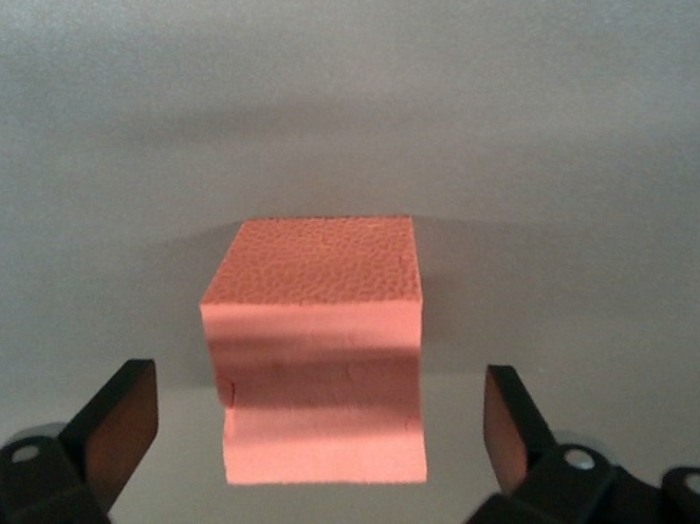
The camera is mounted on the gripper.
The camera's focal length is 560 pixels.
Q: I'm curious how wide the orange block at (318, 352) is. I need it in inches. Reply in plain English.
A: The width of the orange block at (318, 352) is 2.2 inches.
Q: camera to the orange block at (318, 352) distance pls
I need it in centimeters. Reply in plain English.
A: The orange block at (318, 352) is at a depth of 14.7 centimeters.
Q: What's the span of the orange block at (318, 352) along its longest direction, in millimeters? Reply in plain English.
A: The estimated length of the orange block at (318, 352) is 81 millimeters.
